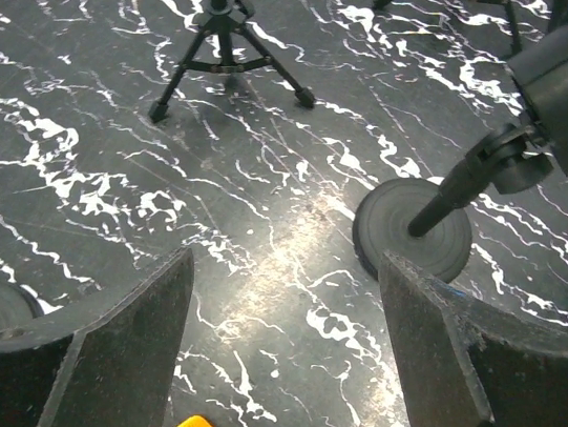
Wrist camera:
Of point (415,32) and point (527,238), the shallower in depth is point (527,238).
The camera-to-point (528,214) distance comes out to 39.7 cm.
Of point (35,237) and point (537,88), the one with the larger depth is point (35,237).
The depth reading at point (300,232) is 38.7 cm.
